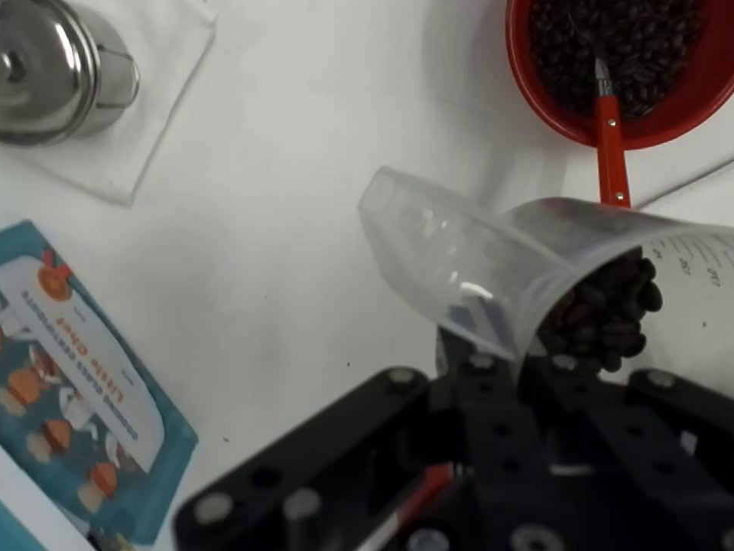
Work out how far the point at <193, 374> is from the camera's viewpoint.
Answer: 0.479 m
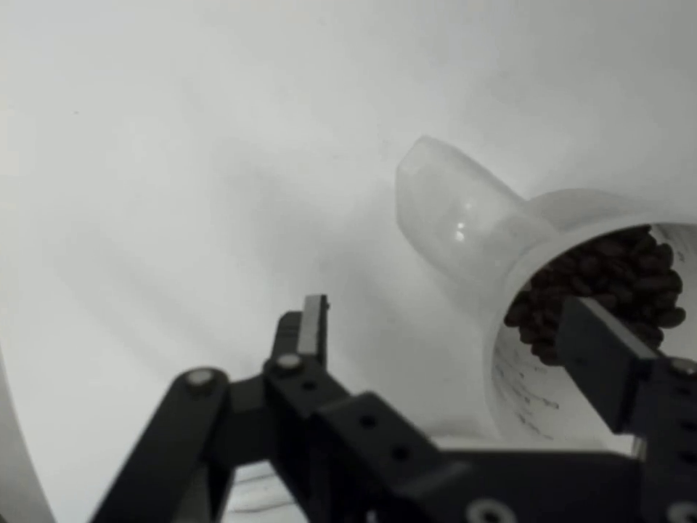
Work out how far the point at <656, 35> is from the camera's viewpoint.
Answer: 0.189 m
